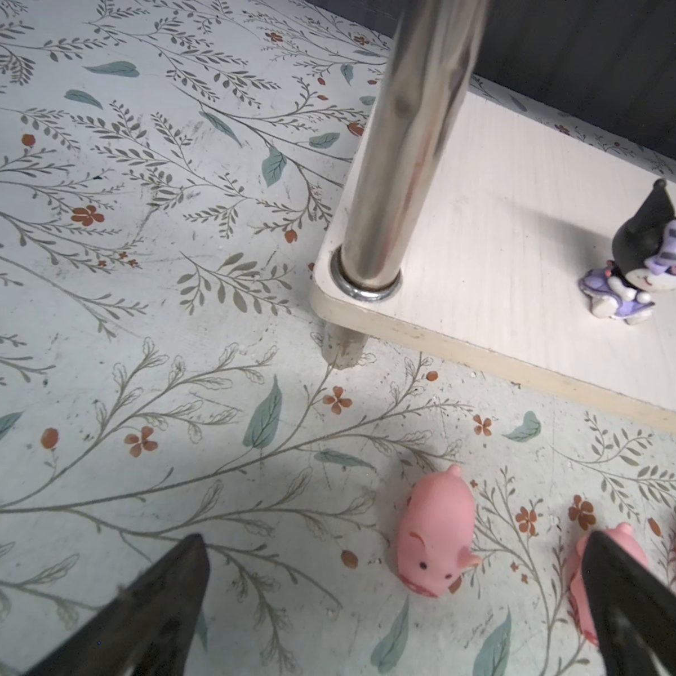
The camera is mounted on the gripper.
**The small pink plastic pig seen at 437,522 less wide than 8cm? Answer in JSON.**
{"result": true}

